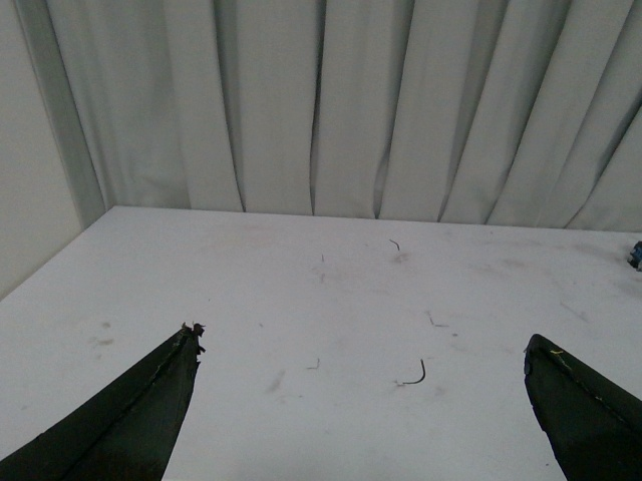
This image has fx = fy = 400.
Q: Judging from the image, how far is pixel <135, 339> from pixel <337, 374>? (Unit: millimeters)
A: around 229 mm
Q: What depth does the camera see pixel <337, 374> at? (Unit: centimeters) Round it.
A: around 41 cm
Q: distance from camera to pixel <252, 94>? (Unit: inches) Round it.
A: around 23 in
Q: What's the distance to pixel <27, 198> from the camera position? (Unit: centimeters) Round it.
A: around 53 cm
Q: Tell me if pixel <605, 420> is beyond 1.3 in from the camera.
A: yes
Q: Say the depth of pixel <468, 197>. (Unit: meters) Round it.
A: around 0.67 m
